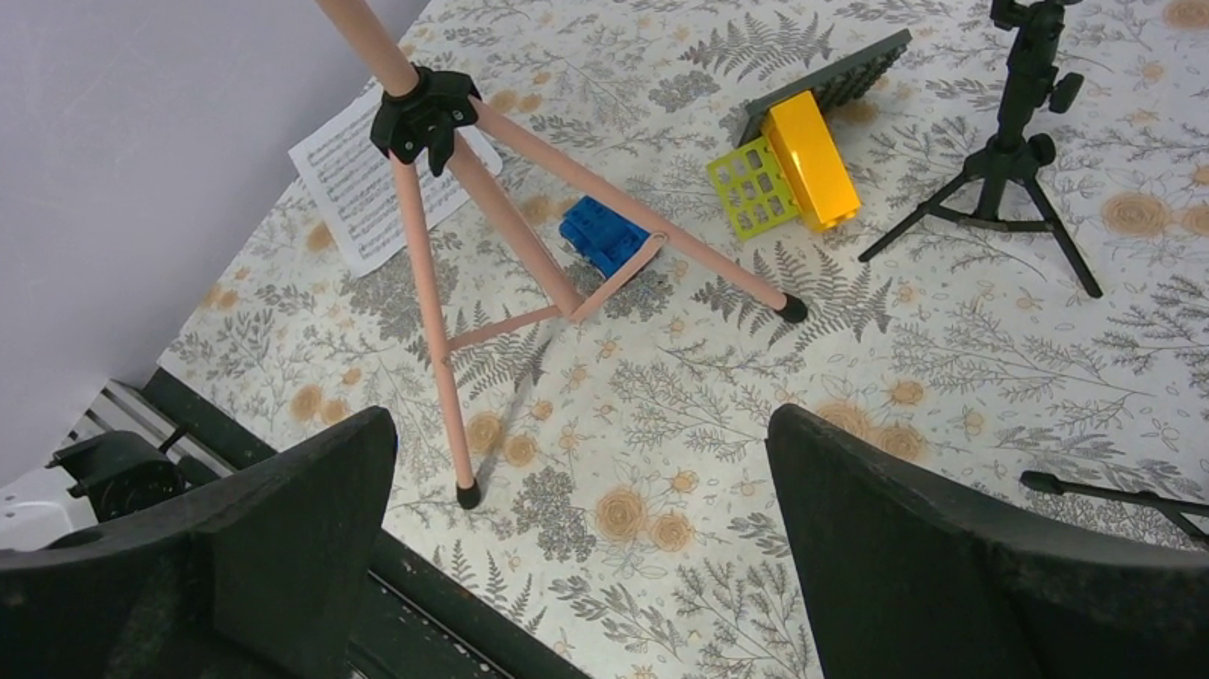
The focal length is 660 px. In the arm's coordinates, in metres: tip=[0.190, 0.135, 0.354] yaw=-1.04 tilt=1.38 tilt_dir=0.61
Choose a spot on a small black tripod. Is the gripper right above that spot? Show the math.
Small black tripod: pixel (1008, 162)
Spot straight below the gripper: (771, 595)
Error right in the picture ≈ 0.194 m
Error up in the picture ≈ 0.246 m
Picture right, in the arm's axes = (cos(yaw), sin(yaw)) = (cos(-1.04), sin(-1.04)) = (0.506, -0.862)
Picture up, in the arm's axes = (-sin(yaw), cos(yaw)) = (0.862, 0.506)
Move = error right × picture right + error up × picture up = 0.194 × (0.506, -0.862) + 0.246 × (0.862, 0.506) = (0.310, -0.043) m
Goal = tip + move = (0.190, 0.135) + (0.310, -0.043) = (0.500, 0.092) m
Distance to move = √(0.310² + (-0.043)²) = 0.313 m
Lined up (within 0.02 m)? 0.313 ≥ 0.02, so no
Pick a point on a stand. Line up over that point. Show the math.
Stand: pixel (433, 103)
Spot straight below the gripper: (771, 595)
Error right in the picture ≈ -0.111 m
Error up in the picture ≈ 0.217 m
Picture right, in the arm's axes = (cos(yaw), sin(yaw)) = (cos(-1.04), sin(-1.04)) = (0.506, -0.862)
Picture up, in the arm's axes = (-sin(yaw), cos(yaw)) = (0.862, 0.506)
Move = error right × picture right + error up × picture up = -0.111 × (0.506, -0.862) + 0.217 × (0.862, 0.506) = (0.131, 0.205) m
Goal = tip + move = (0.190, 0.135) + (0.131, 0.205) = (0.321, 0.340) m
Distance to move = √(0.131² + 0.205²) = 0.243 m
Lined up before the move (within 0.02 m)? 0.243 ≥ 0.02, so no
